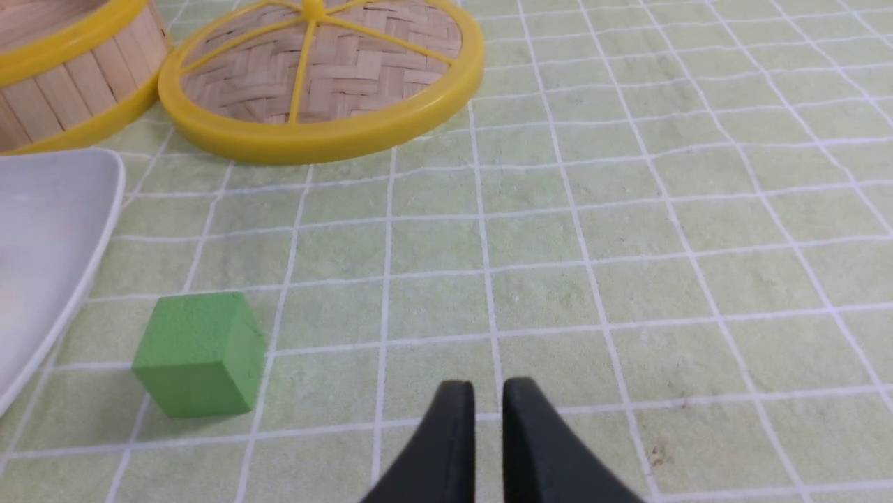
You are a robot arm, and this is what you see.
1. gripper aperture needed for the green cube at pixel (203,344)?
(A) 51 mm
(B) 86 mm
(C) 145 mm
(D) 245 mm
A
